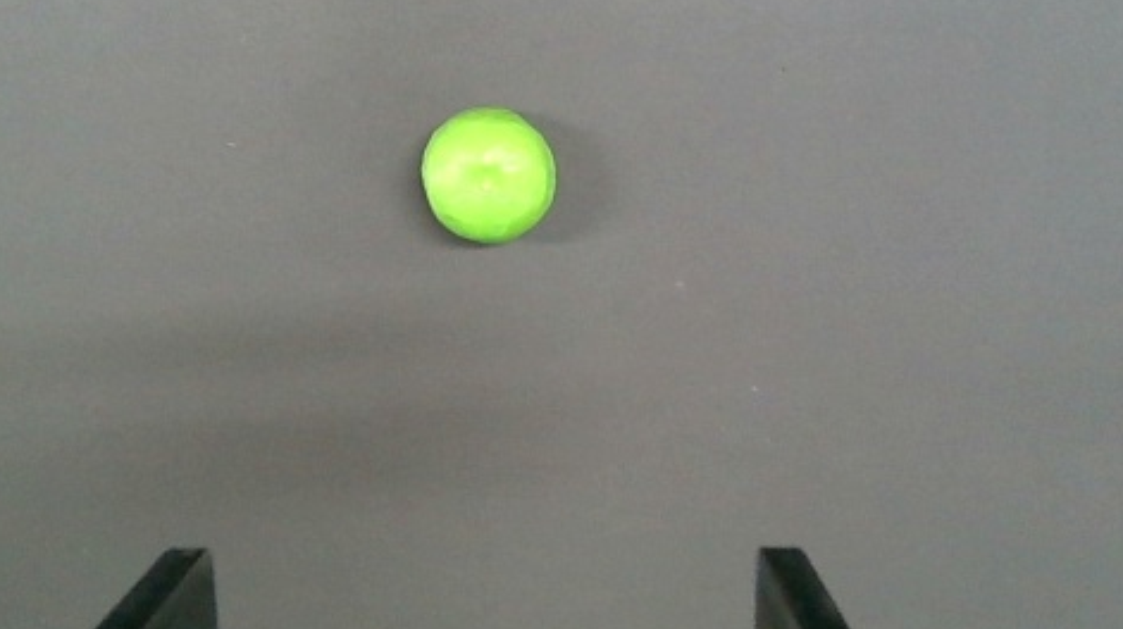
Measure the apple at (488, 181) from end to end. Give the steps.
True span ~ 7.7 cm
Edges: (488, 108), (488, 244)
Span in the image = 244 - 108 = 136 px
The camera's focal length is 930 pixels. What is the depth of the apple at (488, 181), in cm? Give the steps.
Distance from the camera = focal length * true span / span in the image = 930 * 7.7 / 136 = 52.7 cm
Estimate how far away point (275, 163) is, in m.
0.573
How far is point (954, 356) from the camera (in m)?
0.598
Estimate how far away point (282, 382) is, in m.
0.606
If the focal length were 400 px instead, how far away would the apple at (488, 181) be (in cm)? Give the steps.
Distance from the camera = focal length * true span / span in the image = 400 * 7.7 / 136 = 22.6 cm
